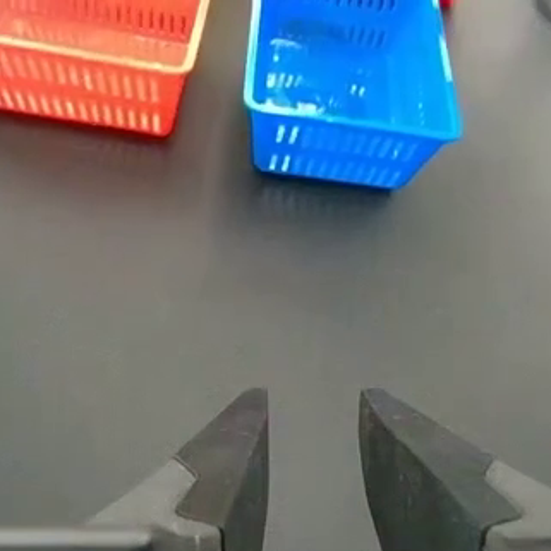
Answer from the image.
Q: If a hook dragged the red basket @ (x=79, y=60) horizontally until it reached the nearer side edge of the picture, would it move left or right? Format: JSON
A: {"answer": "left"}
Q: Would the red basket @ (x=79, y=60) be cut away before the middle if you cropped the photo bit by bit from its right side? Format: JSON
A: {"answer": "no"}
